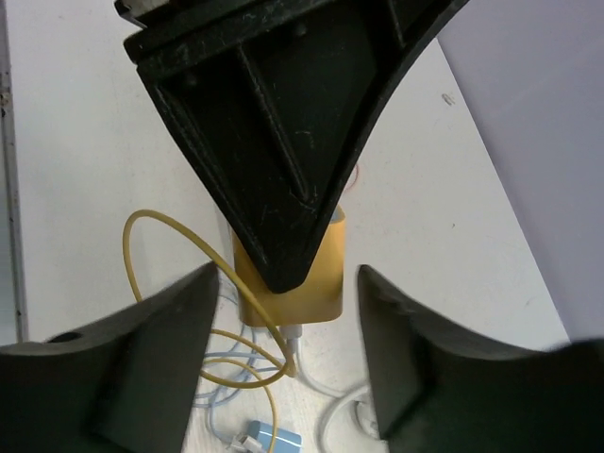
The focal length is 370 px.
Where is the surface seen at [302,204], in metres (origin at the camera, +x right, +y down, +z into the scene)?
(0.000, -0.009, 0.118)

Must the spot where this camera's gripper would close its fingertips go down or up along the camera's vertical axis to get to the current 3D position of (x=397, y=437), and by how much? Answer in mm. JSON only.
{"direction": "down", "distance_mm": 39}

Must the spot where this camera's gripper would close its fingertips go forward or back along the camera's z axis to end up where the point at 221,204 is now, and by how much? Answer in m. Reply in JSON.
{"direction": "back", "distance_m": 0.037}

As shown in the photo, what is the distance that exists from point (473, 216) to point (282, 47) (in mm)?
565

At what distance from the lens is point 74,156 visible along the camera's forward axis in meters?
0.35

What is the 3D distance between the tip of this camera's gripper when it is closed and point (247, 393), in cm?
24.0

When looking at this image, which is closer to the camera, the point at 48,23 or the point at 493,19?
the point at 48,23

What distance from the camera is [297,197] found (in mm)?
117

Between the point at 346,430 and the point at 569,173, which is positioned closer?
the point at 346,430

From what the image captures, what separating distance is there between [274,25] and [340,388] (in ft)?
1.22

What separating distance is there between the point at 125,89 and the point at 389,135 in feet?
1.21

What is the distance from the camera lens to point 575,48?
21.45 inches

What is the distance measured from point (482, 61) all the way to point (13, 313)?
2.540ft

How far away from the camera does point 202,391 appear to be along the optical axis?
32.8 cm

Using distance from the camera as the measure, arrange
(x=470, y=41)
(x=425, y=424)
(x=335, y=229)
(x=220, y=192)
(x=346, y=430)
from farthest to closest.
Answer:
(x=470, y=41), (x=346, y=430), (x=335, y=229), (x=220, y=192), (x=425, y=424)

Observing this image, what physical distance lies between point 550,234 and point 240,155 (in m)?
0.65

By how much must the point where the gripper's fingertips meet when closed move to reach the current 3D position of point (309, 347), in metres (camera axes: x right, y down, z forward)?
(0.013, 0.105, 0.238)

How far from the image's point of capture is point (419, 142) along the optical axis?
59.6 centimetres

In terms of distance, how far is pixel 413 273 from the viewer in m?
0.49

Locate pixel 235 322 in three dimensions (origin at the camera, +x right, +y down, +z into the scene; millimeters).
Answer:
(-66, 89, 363)

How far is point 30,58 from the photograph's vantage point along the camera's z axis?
1.202 feet

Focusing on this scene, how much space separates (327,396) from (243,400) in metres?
0.09

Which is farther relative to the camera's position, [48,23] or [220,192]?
[48,23]

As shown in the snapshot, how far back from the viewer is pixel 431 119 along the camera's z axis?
634 mm

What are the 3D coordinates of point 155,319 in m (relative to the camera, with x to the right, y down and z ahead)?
(-0.038, 0.023, 0.096)

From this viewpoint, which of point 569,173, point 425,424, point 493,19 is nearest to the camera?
point 425,424

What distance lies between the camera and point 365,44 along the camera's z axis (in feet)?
0.33
